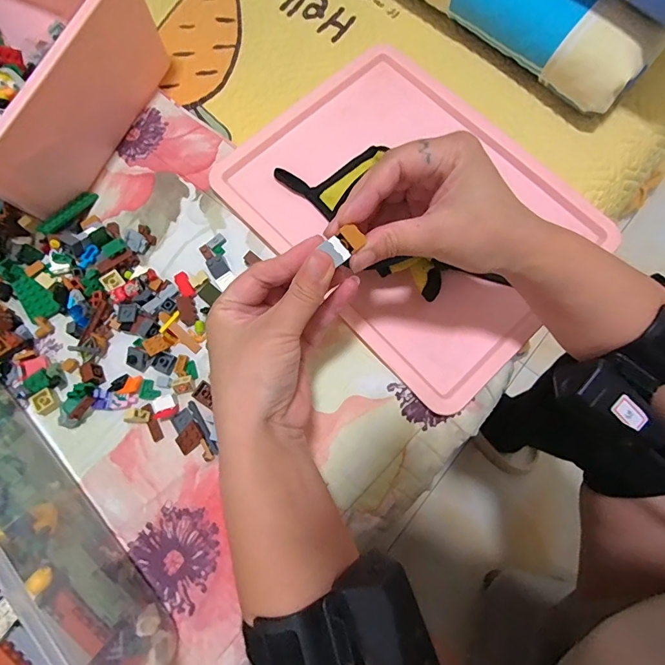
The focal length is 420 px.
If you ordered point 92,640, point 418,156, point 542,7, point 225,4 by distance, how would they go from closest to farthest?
1. point 418,156
2. point 92,640
3. point 542,7
4. point 225,4

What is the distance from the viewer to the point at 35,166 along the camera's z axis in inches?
13.77

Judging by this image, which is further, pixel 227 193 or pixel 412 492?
pixel 227 193

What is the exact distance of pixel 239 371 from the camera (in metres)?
0.23

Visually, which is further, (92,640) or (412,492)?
(412,492)

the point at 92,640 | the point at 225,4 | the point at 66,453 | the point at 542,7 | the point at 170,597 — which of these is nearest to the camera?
the point at 92,640

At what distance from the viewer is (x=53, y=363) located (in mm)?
354

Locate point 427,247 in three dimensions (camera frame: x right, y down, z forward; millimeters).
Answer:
(56, -51, 249)

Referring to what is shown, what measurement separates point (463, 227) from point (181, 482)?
27.5 cm

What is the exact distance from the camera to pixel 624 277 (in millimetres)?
258

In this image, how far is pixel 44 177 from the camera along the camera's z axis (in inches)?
14.21

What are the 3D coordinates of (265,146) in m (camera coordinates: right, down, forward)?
(-0.064, -0.178, 0.401)

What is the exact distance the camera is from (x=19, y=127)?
0.33m

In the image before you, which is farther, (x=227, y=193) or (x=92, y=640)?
(x=227, y=193)

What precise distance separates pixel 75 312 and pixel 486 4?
46.8cm

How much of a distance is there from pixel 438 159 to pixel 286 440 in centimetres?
18.1

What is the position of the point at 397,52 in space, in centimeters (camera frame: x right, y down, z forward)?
(6.5, -28.2, 42.1)

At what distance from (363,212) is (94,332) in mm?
260

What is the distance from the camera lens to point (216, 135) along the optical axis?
0.41m

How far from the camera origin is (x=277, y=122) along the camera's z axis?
16.38 inches

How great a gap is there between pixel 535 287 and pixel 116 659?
0.38 m

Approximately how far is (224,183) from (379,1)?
10.54 inches

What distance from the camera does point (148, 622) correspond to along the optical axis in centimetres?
29.2
